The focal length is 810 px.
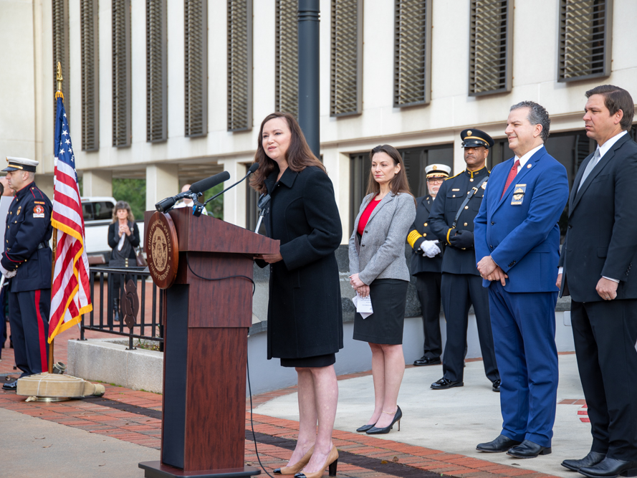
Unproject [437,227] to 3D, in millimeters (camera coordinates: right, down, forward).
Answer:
(1084, -104, 7377)

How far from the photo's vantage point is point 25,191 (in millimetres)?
7867

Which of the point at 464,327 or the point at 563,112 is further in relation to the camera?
the point at 563,112

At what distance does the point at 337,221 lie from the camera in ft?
14.4

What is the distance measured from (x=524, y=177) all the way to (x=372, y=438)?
6.53 ft

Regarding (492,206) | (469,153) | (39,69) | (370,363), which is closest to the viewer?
(492,206)

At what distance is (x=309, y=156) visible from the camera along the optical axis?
4.41 meters

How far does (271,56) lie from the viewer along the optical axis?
18.5 metres

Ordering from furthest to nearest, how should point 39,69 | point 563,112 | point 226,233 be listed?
point 39,69
point 563,112
point 226,233

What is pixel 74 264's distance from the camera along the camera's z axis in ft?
24.6

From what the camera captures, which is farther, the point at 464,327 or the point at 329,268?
the point at 464,327

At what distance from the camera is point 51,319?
24.3ft

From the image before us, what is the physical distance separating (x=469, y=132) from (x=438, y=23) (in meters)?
8.16

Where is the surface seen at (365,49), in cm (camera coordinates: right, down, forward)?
(94, -376, 1610)

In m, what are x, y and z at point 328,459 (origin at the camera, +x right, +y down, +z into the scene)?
(0.05, 1.18, 4.34)

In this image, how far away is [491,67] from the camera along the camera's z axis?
1361 cm

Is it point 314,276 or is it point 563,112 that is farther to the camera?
point 563,112

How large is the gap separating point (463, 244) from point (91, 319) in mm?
4065

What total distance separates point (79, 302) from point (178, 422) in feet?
12.9

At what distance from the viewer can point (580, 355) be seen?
15.2ft

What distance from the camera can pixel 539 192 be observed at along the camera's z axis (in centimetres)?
486

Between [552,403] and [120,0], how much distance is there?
21.6m

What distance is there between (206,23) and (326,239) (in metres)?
17.3
